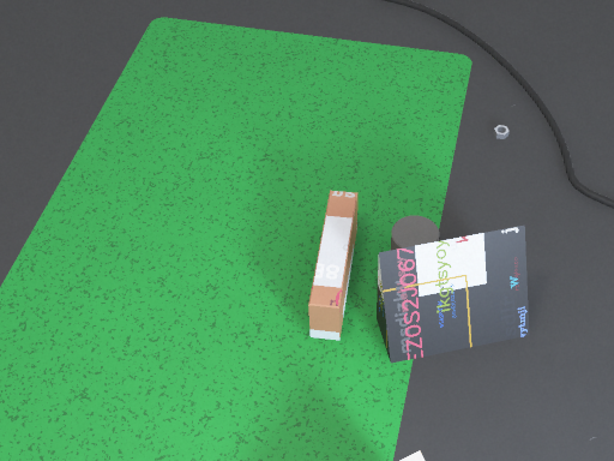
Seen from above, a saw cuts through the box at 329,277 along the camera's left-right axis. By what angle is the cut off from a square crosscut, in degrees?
11
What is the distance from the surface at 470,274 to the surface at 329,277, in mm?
85
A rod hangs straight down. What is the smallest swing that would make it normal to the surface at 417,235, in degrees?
0
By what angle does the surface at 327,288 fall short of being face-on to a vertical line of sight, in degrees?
0
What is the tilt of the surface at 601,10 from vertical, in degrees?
90
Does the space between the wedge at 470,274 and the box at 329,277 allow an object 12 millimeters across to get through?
yes
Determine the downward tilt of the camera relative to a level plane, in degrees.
50
